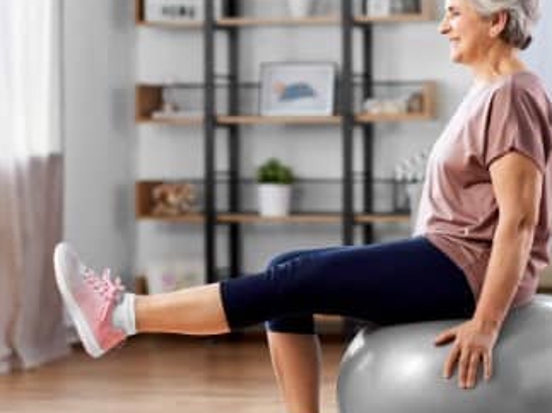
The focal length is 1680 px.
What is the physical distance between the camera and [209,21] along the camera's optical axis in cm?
667

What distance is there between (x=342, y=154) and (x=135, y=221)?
97 centimetres

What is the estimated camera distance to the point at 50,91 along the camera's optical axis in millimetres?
6162

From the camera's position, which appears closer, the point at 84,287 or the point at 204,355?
the point at 84,287

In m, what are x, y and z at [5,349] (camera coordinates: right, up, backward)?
(-0.91, -0.48, -5.72)

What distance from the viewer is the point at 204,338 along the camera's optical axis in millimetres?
6653

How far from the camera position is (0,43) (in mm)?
5789

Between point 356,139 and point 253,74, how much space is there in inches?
20.2

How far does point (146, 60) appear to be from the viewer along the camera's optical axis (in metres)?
7.12

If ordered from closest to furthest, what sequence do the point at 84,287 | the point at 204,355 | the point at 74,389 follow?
the point at 84,287
the point at 74,389
the point at 204,355

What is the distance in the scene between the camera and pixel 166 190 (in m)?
6.89

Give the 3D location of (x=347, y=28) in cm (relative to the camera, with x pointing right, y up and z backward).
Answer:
(28, 70, -654)

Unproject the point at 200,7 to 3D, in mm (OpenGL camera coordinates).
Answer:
(-304, 806, -6807)

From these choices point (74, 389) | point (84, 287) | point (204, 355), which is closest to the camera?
point (84, 287)

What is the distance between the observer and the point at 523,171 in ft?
10.3

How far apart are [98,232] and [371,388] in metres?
3.68

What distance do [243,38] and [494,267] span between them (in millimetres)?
4014

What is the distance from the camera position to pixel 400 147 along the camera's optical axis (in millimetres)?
6832

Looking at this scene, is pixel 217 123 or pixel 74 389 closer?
pixel 74 389

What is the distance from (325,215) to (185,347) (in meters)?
0.75

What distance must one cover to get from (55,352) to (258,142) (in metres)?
1.42

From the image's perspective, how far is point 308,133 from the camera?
695cm

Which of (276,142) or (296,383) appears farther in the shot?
(276,142)
